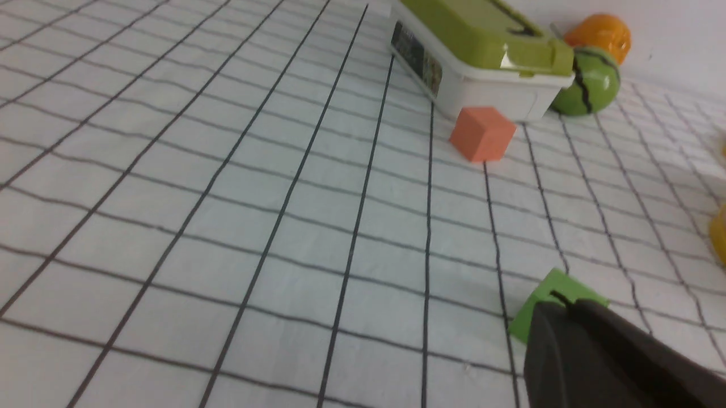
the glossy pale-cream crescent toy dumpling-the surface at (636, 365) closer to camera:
Not found.
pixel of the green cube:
(557, 283)
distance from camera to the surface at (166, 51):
463 mm.
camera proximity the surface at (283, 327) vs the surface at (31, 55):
The surface at (283, 327).
